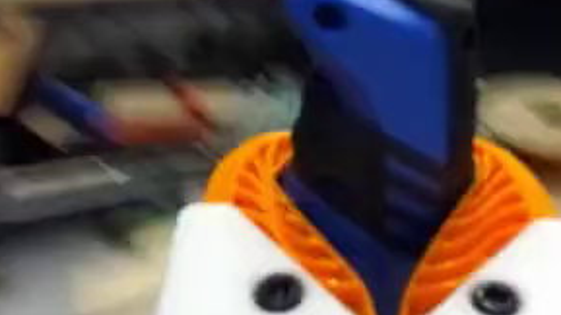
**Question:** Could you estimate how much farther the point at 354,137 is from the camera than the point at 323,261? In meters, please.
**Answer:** That's about 0.023 m.

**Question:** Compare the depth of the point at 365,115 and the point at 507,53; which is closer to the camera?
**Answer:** Going with the point at 365,115.

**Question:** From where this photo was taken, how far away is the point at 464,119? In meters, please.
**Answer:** About 0.144 m.

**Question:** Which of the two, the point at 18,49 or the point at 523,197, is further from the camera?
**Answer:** My answer is the point at 18,49.

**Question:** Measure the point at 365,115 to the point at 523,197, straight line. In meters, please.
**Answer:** ~0.037 m

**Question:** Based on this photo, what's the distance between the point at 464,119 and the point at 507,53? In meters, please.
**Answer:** Approximately 1.681 m.

